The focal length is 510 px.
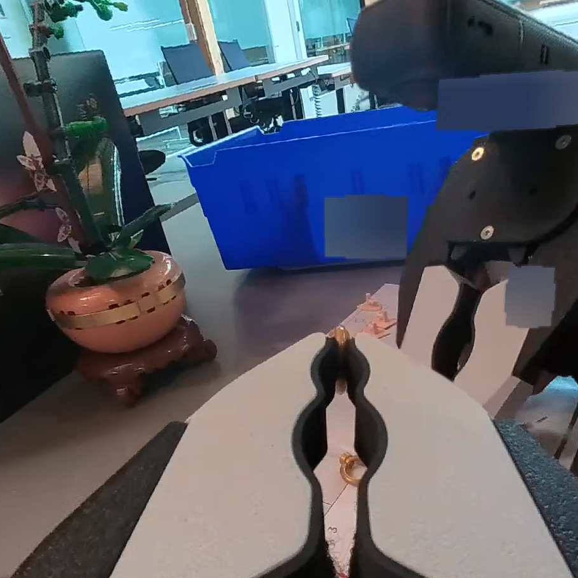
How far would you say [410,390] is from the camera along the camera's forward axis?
0.099 metres

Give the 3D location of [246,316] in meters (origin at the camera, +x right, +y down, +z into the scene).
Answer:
(-0.031, 0.027, 0.413)

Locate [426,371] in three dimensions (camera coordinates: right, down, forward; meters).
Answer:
(0.030, 0.019, 0.106)

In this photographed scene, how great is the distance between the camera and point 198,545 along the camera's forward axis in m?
0.069

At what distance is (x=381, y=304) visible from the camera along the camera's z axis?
385 millimetres

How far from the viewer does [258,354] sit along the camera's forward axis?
349mm

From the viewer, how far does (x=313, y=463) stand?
0.099m

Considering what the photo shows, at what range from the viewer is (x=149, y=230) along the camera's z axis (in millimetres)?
455

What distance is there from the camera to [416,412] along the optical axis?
0.093 m

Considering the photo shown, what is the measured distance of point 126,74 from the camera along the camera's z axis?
17.511ft

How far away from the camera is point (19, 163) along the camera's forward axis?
0.357m
